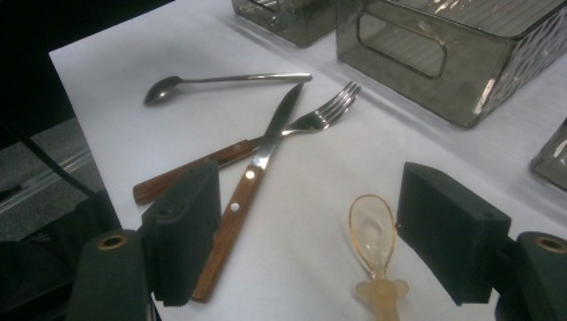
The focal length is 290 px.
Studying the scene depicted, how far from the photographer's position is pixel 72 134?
1307 mm

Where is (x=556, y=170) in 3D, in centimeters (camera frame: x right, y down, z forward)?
(16.9, 0.6, 17.8)

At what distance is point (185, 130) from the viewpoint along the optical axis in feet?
0.894

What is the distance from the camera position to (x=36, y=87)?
116.0 cm

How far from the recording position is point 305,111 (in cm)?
26.4

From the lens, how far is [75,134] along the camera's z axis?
1.304 metres

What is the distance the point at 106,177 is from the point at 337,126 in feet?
0.668

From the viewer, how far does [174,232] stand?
0.220ft

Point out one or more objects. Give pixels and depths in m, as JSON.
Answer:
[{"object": "small amber plastic spoon", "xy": [371, 234], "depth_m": 0.185}]

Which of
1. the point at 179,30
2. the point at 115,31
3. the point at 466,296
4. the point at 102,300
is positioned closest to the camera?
the point at 102,300

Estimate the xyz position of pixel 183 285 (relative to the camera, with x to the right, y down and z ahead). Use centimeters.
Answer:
(-2.5, 3.1, 7.1)

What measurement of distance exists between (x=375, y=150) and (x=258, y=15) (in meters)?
0.238

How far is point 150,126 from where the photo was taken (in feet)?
0.930

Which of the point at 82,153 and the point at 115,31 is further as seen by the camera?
the point at 82,153

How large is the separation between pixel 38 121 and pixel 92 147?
4.312ft

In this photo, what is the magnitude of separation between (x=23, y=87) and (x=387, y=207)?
1.480 m

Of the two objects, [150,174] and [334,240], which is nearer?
[334,240]

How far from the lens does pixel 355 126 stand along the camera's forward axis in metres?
0.244
